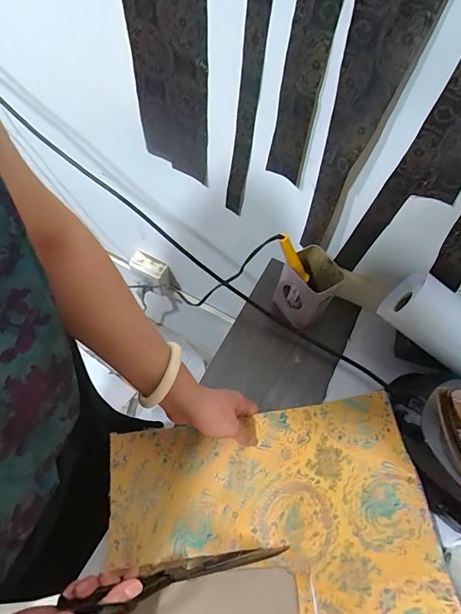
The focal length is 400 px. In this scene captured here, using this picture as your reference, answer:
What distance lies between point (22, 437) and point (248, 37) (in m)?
0.44

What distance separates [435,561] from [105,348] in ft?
1.56

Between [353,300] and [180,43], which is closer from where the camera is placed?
[180,43]

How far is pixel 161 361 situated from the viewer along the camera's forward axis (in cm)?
42.7

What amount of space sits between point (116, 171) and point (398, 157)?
0.47 m

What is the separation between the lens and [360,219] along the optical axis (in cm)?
56.0

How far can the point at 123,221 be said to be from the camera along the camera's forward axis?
0.85 metres

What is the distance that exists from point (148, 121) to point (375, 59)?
0.32 meters

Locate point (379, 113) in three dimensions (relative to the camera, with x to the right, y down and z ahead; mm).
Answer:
(155, -201, 428)

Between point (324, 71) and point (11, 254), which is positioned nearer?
point (11, 254)

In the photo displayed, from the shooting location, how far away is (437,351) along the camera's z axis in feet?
1.79

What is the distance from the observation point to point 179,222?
75.3 centimetres

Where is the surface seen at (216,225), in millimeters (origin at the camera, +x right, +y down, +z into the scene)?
(-25, -142, 710)

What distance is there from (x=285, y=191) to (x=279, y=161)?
1.90 inches

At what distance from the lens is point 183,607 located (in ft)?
1.52

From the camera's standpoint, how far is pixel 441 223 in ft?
1.65

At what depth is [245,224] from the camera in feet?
2.19

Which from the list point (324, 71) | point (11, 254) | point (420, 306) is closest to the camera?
point (11, 254)

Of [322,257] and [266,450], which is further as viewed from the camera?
[322,257]

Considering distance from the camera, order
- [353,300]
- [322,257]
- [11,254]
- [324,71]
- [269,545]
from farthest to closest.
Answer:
1. [353,300]
2. [322,257]
3. [269,545]
4. [324,71]
5. [11,254]

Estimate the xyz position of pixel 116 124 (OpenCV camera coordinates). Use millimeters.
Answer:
(-176, -280, 627)

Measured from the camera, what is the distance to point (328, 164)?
0.50 metres

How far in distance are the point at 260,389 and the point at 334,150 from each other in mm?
342
